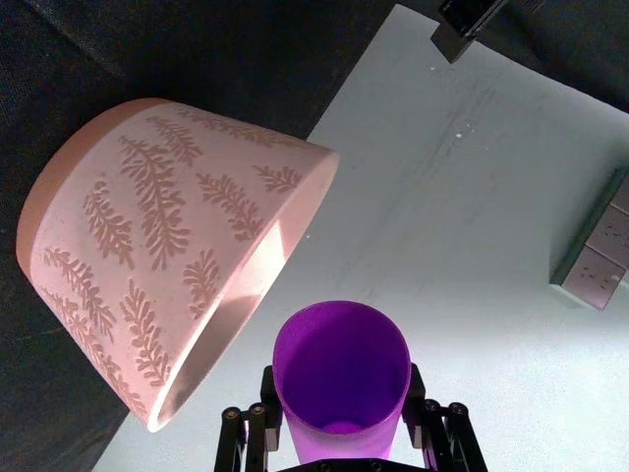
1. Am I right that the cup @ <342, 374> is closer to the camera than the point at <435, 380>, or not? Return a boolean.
True
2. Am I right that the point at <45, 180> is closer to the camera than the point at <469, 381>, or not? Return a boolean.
True
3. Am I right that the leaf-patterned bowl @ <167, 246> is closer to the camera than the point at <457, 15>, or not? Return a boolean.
True
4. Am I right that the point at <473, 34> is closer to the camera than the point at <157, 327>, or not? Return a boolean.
False
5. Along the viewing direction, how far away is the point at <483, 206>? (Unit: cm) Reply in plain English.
The point at <483, 206> lies at roughly 73.9cm from the camera.
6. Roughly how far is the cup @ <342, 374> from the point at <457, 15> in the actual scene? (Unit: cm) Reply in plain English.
distance from the cup @ <342, 374> to the point at <457, 15> is roughly 17.4cm
